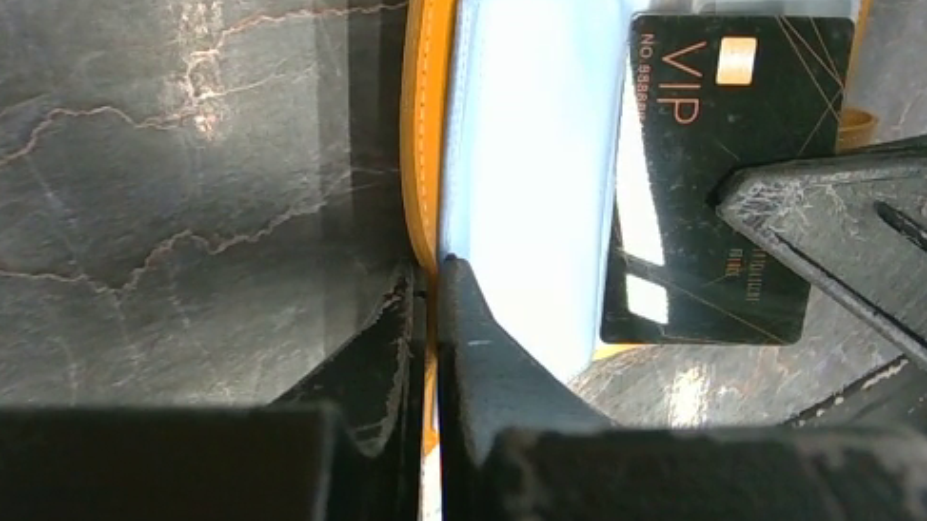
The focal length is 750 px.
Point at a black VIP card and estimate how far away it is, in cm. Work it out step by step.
Location: (726, 92)
Edges: (709, 341), (743, 18)
Span in the image = sqrt((743 - 709)**2 + (341 - 18)**2) = 325 px
Physical span ~ 8.1 cm
Depth = focal length * physical span / span in the image = 750 * 8.1 / 325 = 18.7 cm
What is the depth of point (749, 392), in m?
0.266
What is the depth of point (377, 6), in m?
0.136
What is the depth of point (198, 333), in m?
0.133
